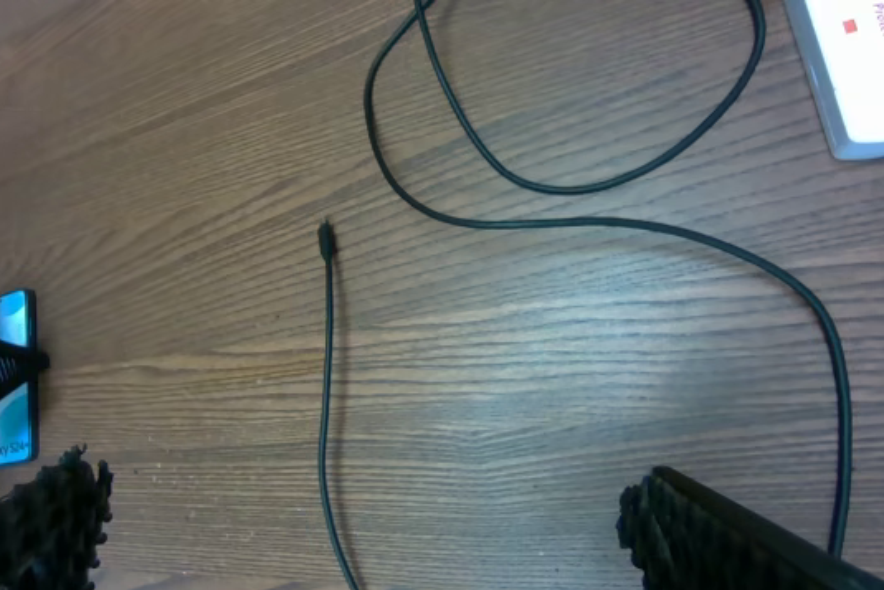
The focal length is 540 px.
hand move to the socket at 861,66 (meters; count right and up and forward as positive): (+0.226, +0.065, +0.203)
